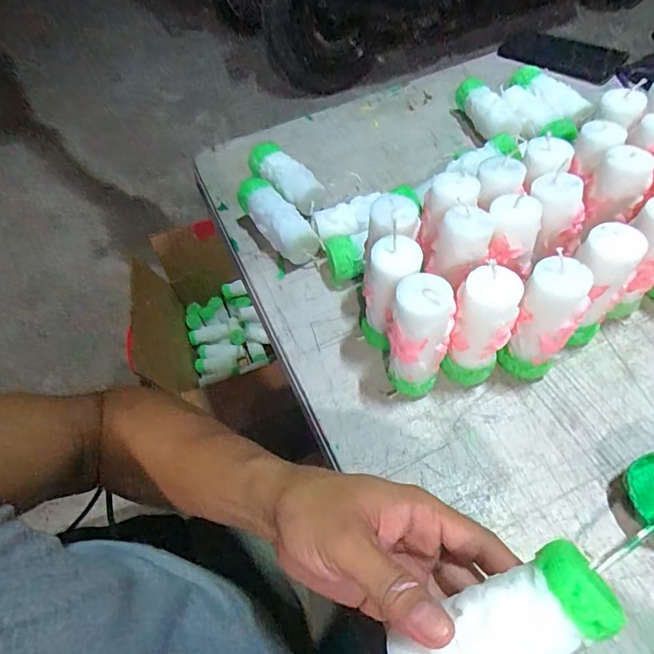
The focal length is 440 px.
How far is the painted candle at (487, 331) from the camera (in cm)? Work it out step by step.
Endpoints: (493, 261), (465, 386)
True size ≈ 9.5 cm
Size in pixels = √((493 - 465)² + (386 - 261)²) = 128 px
Depth = focal length × true size / size in pixels = 440 × 9.5 / 128 = 32.7 cm
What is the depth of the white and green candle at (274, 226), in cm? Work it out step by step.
Endpoints: (242, 181), (313, 260)
True size ≈ 10.8 cm
Size in pixels = √((313 - 242)² + (260 - 181)²) = 106 px
Depth = focal length × true size / size in pixels = 440 × 10.8 / 106 = 44.8 cm
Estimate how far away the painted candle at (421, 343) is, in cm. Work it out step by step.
Endpoints: (429, 273), (409, 397)
True size ≈ 9.3 cm
Size in pixels = √((429 - 409)² + (397 - 273)²) = 126 px
Depth = focal length × true size / size in pixels = 440 × 9.3 / 126 = 32.5 cm
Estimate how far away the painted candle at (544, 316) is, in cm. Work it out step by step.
Endpoints: (575, 259), (516, 377)
True size ≈ 9.9 cm
Size in pixels = √((575 - 516)² + (377 - 259)²) = 132 px
Depth = focal length × true size / size in pixels = 440 × 9.9 / 132 = 33.0 cm
